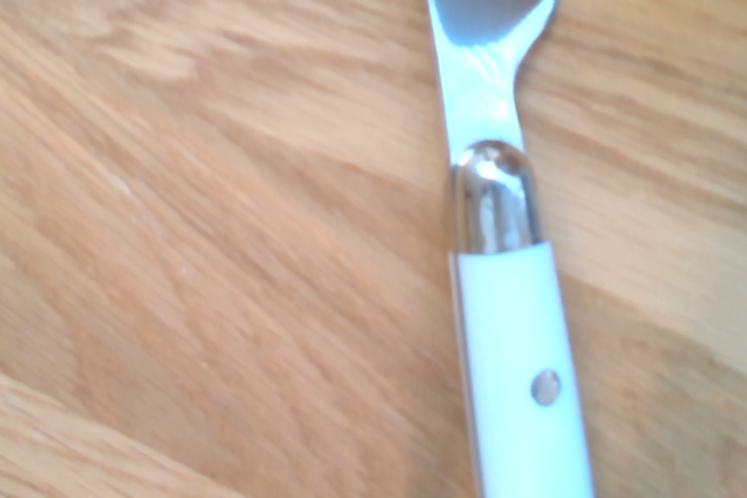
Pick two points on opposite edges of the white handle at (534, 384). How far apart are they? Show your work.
Real span ≈ 1.2 cm
Endpoints: (468, 393), (574, 379)
Span in the image = √((574 − 468)² + (393 − 379)²) = 107 px
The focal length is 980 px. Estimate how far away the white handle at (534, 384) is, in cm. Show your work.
Distance = focal length × real span ÷ span in the image = 980 × 1.2 ÷ 107 = 11.0 cm
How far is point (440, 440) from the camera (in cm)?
12.8
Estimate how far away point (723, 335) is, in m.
0.123
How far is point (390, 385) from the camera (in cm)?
12.7
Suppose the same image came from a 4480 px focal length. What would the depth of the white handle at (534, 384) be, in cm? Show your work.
Distance = focal length × real span ÷ span in the image = 4480 × 1.2 ÷ 107 = 50.2 cm
